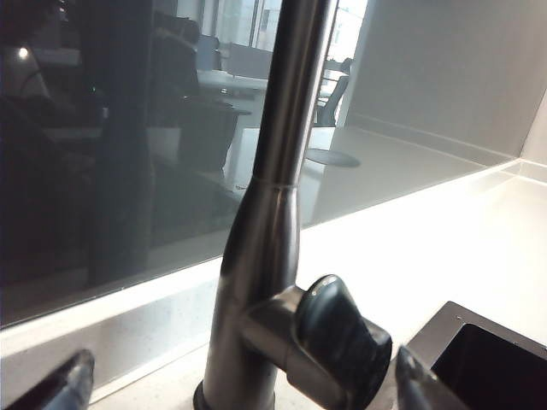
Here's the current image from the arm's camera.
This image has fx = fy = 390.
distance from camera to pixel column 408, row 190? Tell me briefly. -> Maybe 58.0 cm.
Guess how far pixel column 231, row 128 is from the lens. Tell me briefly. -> About 26.1 cm.
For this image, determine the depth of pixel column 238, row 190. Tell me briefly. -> Pixel column 238, row 190 sits about 28.6 cm away.
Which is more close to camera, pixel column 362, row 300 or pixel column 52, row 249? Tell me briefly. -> Pixel column 52, row 249 sits closer.
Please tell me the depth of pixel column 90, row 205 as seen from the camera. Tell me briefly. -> 20.5 cm or so.
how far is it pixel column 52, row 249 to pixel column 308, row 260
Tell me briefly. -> 24.9 cm or so.
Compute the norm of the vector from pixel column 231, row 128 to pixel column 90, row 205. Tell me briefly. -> It comes to 10.1 cm.
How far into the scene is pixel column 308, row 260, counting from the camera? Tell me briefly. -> Looks like 39.9 cm.
